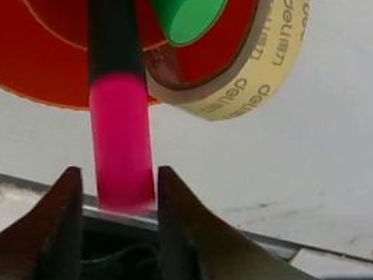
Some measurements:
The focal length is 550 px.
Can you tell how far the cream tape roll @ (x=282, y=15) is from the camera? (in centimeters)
17.3 centimeters
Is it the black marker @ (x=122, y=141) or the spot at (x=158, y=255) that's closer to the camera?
The black marker @ (x=122, y=141)
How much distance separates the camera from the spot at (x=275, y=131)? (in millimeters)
381 millimeters
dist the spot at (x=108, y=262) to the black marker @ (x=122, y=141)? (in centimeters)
32.6 centimeters
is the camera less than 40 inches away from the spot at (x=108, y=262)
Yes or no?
Yes
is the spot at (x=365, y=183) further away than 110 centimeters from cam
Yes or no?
No
